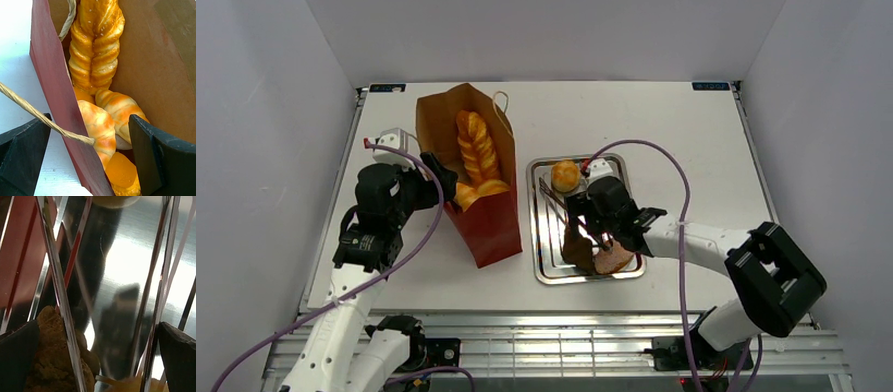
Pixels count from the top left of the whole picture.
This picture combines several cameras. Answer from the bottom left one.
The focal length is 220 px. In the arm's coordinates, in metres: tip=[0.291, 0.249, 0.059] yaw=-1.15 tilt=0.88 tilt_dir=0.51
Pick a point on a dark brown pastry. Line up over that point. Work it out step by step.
Dark brown pastry: at (51, 389)
Where the gripper would land: (104, 321)
Gap right in the image ≈ -0.032 m
Gap up in the image ≈ -0.044 m
Image right, in the arm's axes = (cos(yaw), sin(yaw)) = (cos(-1.15), sin(-1.15)) = (0.408, -0.913)
Image up, in the arm's axes = (-sin(yaw), cos(yaw)) = (0.913, 0.408)
Move = gap right * image right + gap up * image up = -0.032 * (0.408, -0.913) + (-0.044) * (0.913, 0.408) = (-0.053, 0.011) m
Target = tip + move = (0.291, 0.249) + (-0.053, 0.011) = (0.238, 0.260) m
Length of the move = sqrt((-0.053)^2 + 0.011^2) = 0.054 m
Lined up before moving (within 0.02 m)? 0.054 >= 0.02, so no
